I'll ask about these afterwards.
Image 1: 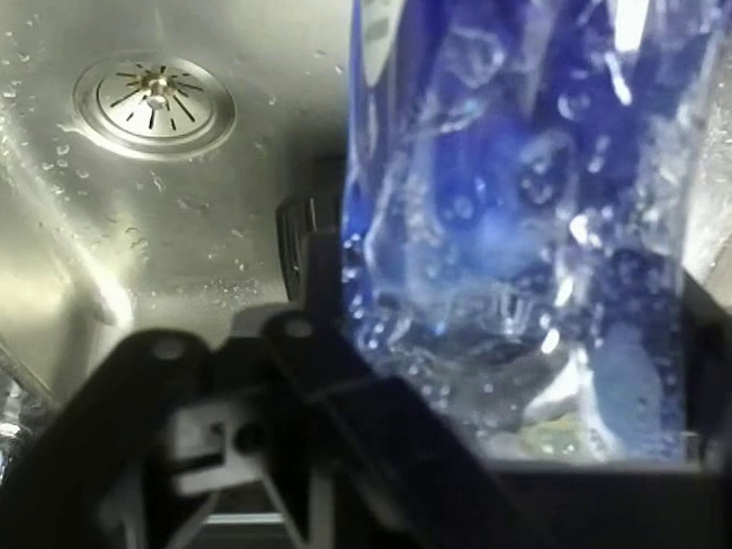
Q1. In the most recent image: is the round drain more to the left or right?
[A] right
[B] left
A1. B

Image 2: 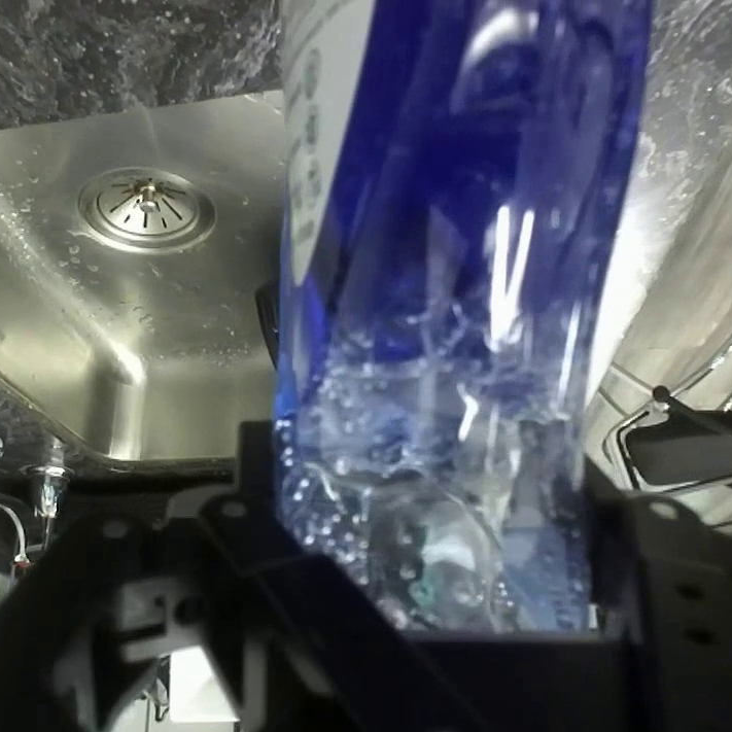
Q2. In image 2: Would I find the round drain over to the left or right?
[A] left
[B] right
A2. A

